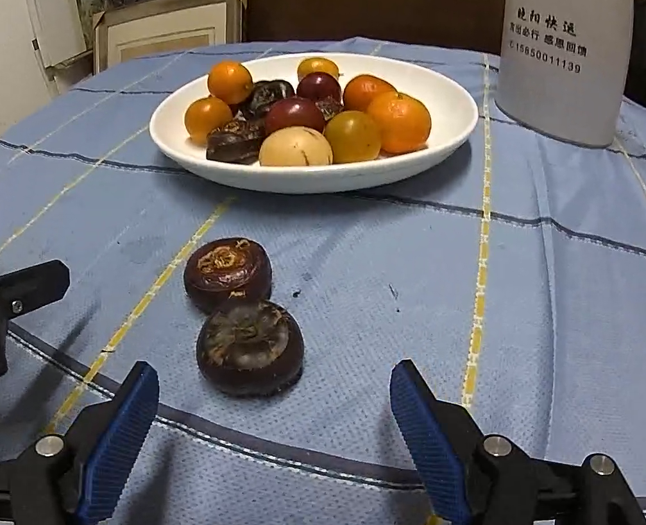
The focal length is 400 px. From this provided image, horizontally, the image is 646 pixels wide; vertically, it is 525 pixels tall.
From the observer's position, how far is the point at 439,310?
0.580ft

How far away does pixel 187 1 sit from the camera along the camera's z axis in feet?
3.350

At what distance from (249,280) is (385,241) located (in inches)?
3.20

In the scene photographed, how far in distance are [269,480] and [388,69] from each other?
0.365 metres

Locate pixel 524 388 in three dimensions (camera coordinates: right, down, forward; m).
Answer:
(0.085, 0.051, 0.144)

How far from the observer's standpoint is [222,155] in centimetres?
25.0

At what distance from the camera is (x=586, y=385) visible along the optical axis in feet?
0.463

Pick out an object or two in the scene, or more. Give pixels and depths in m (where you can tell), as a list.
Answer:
- white oval plate (170,142)
- blue striped tablecloth (562,309): 0.172 m

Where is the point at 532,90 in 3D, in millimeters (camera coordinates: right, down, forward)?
(199, -157, 307)

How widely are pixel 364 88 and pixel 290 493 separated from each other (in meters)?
0.265

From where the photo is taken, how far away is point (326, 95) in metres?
0.297

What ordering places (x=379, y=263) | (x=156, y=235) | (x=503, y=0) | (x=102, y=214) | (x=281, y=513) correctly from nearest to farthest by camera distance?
(x=281, y=513) → (x=379, y=263) → (x=156, y=235) → (x=102, y=214) → (x=503, y=0)

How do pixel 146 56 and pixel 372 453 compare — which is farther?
pixel 146 56

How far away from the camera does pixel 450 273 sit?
0.194 metres

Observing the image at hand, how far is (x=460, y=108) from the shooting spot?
28.1 centimetres

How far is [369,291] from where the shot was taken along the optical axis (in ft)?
0.615

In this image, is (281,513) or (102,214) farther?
(102,214)

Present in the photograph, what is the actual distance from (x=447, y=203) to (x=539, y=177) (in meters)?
0.091
